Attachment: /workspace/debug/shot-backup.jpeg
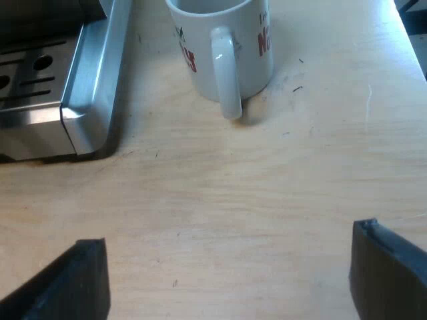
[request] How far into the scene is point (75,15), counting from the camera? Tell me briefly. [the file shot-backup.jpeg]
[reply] It's roughly 0.392 meters from the lens.
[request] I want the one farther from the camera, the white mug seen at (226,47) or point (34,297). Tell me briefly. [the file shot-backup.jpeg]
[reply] It's the white mug seen at (226,47).
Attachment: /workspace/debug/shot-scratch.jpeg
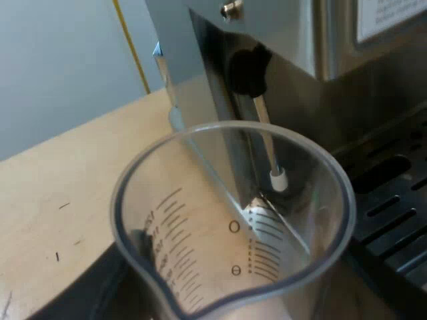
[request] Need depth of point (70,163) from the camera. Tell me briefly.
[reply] About 0.507 meters from the camera.
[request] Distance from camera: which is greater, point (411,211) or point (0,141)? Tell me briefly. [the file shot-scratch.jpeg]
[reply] Point (0,141), by depth.
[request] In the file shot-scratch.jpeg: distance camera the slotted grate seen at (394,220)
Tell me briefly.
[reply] That's 0.292 meters.
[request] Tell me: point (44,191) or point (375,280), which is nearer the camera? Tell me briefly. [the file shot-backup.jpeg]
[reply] Point (375,280), I think.
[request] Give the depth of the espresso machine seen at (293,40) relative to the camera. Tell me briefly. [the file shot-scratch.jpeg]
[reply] 0.147 meters or so.
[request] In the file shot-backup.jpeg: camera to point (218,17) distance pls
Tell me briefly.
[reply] That's 0.302 meters.
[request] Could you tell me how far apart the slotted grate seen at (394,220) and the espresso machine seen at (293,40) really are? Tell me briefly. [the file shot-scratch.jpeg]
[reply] Looks like 0.194 meters.
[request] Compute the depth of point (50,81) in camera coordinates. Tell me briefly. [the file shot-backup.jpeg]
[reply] I'd estimate 0.349 meters.
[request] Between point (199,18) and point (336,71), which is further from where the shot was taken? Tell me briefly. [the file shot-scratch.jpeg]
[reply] Point (199,18), I'd say.
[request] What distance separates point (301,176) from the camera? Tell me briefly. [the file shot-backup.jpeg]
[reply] 0.321 meters from the camera.
